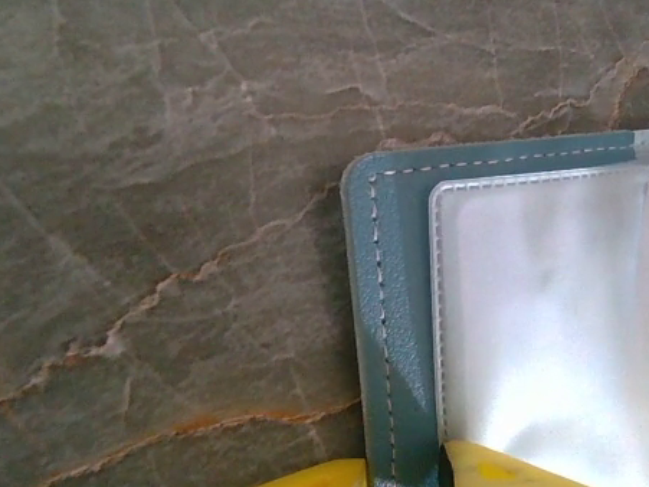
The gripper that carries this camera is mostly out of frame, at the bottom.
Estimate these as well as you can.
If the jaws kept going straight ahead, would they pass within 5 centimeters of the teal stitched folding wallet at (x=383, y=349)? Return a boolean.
true
